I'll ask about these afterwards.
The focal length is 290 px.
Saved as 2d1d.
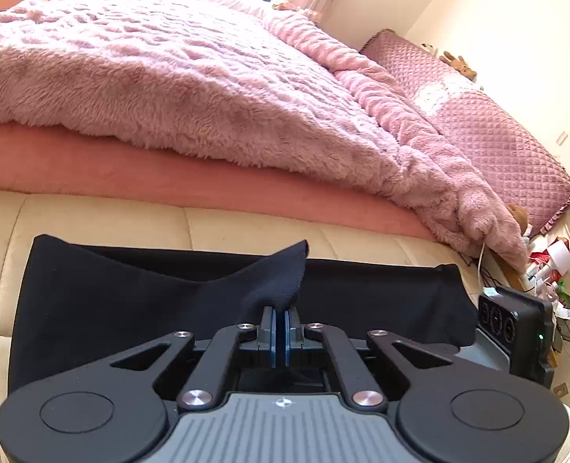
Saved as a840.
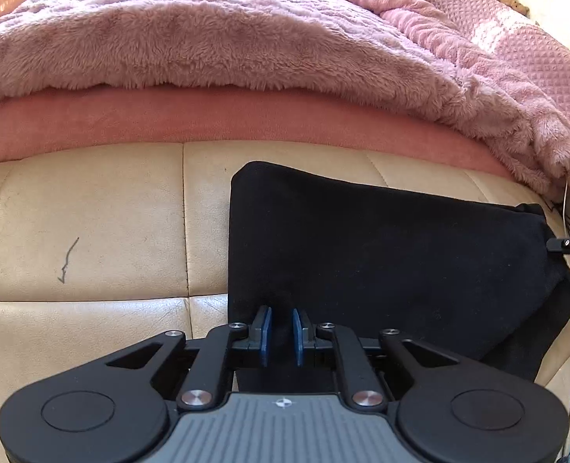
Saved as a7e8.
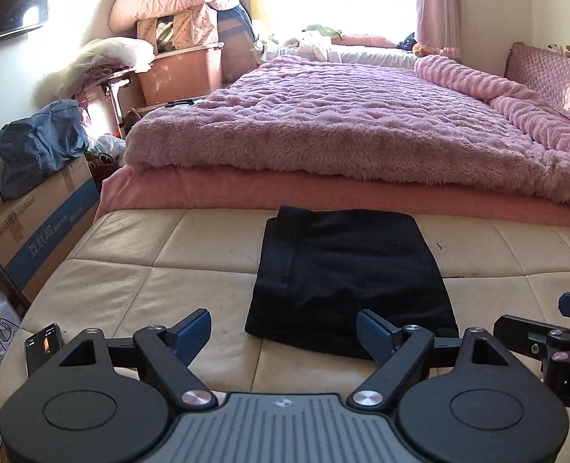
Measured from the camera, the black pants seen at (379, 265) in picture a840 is twenty-one centimetres away.
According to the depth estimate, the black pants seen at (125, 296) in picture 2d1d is twenty centimetres from the camera.
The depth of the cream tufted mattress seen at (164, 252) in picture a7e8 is forty-six centimetres.
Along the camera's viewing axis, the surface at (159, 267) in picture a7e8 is forty-three centimetres out.
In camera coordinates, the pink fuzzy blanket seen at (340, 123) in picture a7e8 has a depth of fifty-four centimetres.
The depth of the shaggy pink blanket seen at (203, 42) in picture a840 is twenty-six centimetres.
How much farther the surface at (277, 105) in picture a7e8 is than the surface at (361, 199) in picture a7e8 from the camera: thirty-four centimetres.
